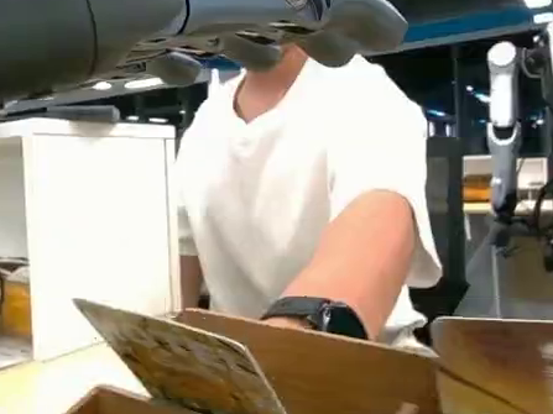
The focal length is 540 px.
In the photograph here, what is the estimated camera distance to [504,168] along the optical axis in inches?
75.20

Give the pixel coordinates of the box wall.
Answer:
(325,378)

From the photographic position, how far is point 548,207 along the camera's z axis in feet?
6.310

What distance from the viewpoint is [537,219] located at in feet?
6.416

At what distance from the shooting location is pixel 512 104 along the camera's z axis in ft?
6.191
